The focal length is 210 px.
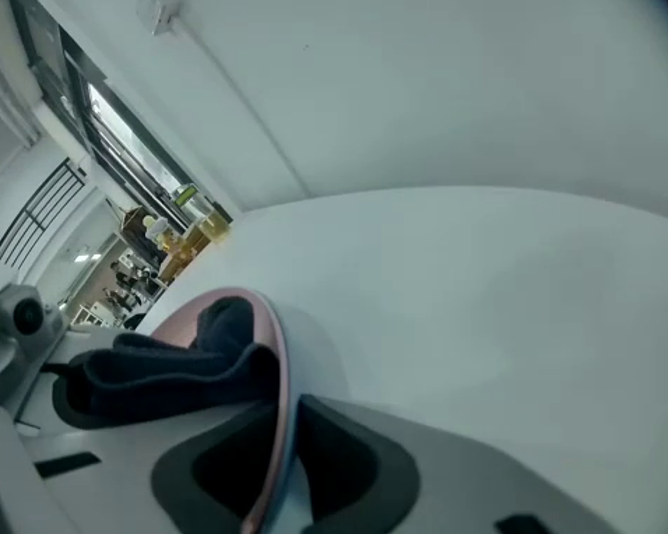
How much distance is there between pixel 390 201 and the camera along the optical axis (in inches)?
9.85

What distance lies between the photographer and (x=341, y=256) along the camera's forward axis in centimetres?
22.2

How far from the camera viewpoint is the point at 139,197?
213.4 centimetres

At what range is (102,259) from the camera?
271.8 centimetres

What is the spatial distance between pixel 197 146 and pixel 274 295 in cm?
55.6

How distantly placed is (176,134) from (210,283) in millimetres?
496

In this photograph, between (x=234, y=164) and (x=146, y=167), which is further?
(x=146, y=167)

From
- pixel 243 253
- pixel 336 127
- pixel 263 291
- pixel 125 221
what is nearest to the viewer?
pixel 263 291

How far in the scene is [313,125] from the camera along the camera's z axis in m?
0.33

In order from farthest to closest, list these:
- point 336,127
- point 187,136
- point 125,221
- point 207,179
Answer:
point 125,221
point 207,179
point 187,136
point 336,127

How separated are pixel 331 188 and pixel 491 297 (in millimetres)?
356

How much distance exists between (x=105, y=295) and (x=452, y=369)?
5.54 m

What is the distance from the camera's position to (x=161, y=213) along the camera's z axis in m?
2.16

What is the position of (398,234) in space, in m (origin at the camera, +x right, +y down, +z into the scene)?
(0.063, -0.032, 0.204)

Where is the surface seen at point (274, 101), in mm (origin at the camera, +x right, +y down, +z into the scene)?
(-92, -295, 316)

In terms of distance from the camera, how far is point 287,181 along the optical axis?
1.509 ft

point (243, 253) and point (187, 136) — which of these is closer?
point (243, 253)

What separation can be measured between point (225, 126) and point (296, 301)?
17.94 inches

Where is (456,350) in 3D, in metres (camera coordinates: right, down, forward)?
(0.072, 0.046, 0.111)

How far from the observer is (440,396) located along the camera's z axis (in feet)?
0.32

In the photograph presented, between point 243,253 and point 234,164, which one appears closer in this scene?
point 243,253

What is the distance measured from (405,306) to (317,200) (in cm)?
27.5

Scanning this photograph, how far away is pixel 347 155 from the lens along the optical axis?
0.34 metres
